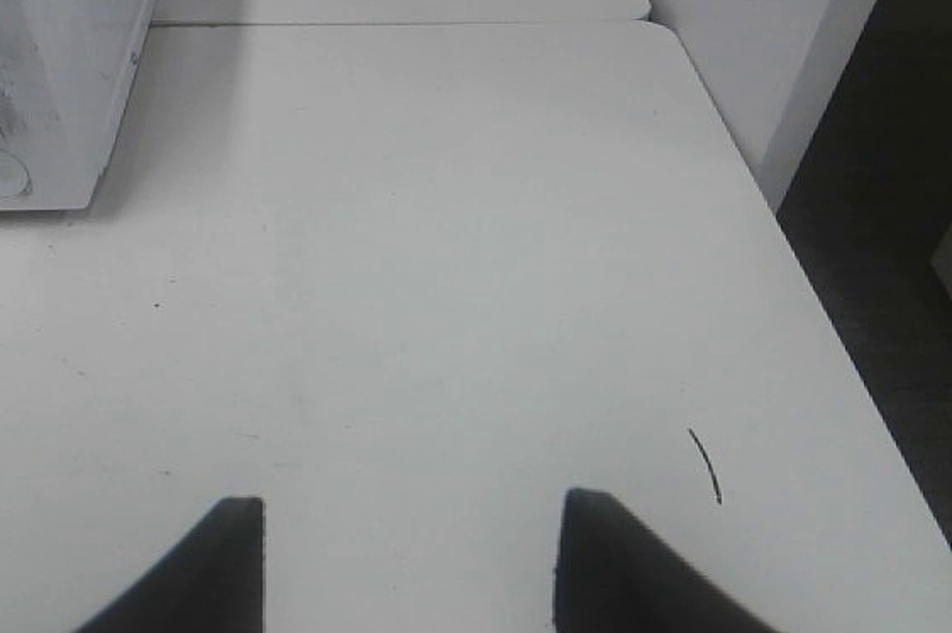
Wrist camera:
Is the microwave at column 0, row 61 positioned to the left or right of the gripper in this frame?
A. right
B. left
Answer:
B
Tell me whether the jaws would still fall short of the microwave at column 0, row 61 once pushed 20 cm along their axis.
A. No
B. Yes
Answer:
B
